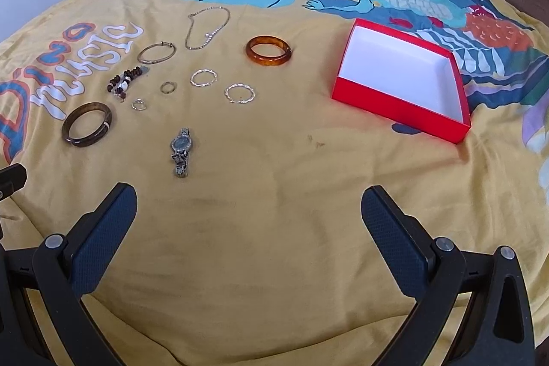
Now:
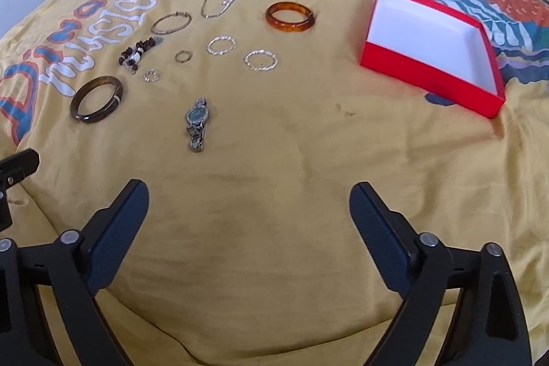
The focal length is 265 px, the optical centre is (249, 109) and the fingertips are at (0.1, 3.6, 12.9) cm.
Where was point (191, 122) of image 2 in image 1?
[176, 150]
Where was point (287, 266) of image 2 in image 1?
[264, 280]
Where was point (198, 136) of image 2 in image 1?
[183, 163]
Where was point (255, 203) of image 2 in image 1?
[234, 225]
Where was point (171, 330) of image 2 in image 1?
[161, 338]
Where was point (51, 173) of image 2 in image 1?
[45, 193]
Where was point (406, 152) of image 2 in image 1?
[372, 179]
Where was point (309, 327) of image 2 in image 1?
[286, 334]
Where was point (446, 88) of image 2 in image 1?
[413, 118]
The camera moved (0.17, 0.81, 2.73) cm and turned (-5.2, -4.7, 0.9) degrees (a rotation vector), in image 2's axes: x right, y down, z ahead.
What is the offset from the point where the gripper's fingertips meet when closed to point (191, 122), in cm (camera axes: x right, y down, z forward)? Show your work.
Same point in image 1: (176, 150)
Lens distortion: small
Corrected for the turn = (176, 150) rotated by (5.2, 4.7, -0.9) degrees = (200, 126)
Shift in x = 200 − 191 = 9 px, too small to triangulate
Estimated depth ≈ 26.0 cm
Right of the camera = (x − centre x) × depth / focal length = (191 − 249) × 26.0 / 265 = -5.7 cm
Down from the camera = (y − centre y) × depth / focal length = (122 − 109) × 26.0 / 265 = 1.3 cm
From the fingertips = (right, down, depth) − fingertips = (-5.7, 1.3, 26.0) − (0.1, 3.6, 12.9) = (-5.8, -2.3, 13.1) cm
Between the fingers? no
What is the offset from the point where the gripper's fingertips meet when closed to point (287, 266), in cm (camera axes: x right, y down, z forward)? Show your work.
Same point in image 1: (264, 280)
Lens distortion: too large to triangulate
Estimated depth ≈ 16.5 cm
Right of the camera ≈ 2.8 cm
Down from the camera ≈ 11.2 cm
From the fingertips = (right, down, depth) − fingertips = (2.8, 11.2, 16.5) − (0.1, 3.6, 12.9) = (2.7, 7.6, 3.6) cm
Between the fingers? no
